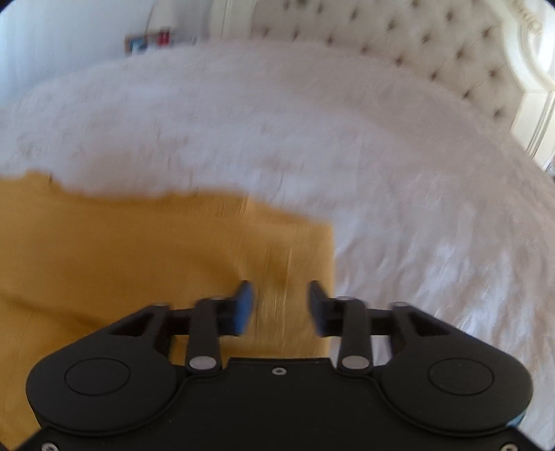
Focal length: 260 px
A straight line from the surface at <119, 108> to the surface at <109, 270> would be 0.353 m long.
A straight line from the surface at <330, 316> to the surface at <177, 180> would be 0.202 m long.
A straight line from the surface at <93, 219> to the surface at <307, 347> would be 0.196 m long.
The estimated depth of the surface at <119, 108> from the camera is 0.353 m.
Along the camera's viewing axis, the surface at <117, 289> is 0.142 m out.
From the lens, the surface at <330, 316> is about 0.095 m away.
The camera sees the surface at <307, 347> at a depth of 0.142 m.
